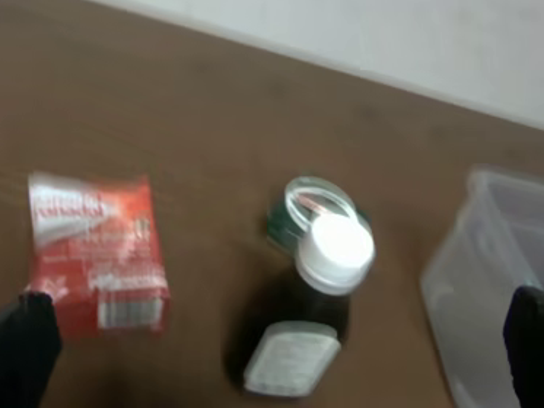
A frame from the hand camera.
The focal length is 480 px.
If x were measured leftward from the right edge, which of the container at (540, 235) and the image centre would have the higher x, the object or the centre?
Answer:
the centre
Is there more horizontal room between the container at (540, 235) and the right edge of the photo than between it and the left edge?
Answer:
no
